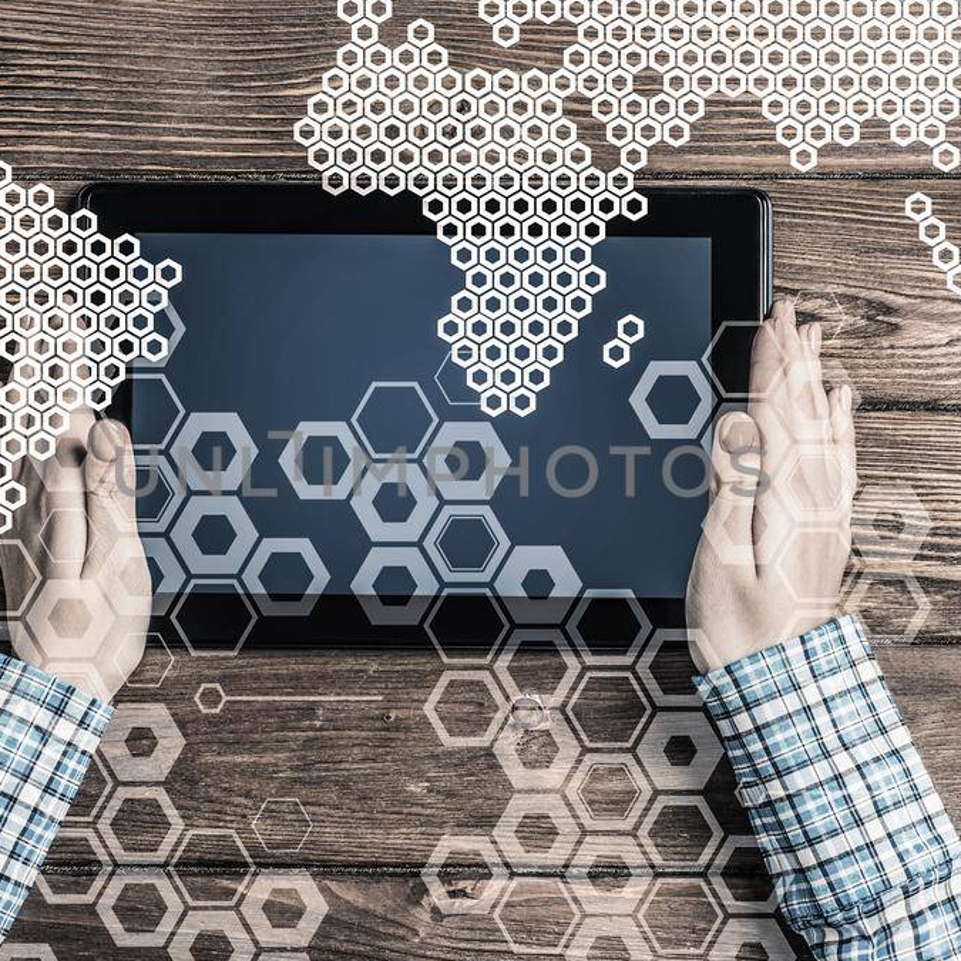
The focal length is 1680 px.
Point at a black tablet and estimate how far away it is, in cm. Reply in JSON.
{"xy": [402, 429], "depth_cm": 62.9}
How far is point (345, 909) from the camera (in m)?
0.64
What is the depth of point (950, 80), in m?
0.64
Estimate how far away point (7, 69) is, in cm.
64.7
